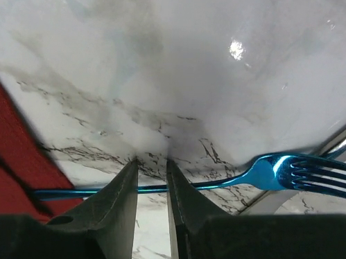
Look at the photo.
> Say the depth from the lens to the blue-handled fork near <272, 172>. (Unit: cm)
Looks like 14.2 centimetres.
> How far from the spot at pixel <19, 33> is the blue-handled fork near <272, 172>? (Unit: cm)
Estimated: 13.0 centimetres.
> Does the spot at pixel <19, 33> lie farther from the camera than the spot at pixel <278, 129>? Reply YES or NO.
NO.
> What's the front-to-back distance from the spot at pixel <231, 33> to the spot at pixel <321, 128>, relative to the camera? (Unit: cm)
The spot at pixel <321, 128> sits 2.9 centimetres further back.
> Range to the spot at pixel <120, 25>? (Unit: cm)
Approximately 9.3 centimetres.
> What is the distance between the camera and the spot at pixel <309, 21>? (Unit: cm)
Close to 8.9 centimetres.
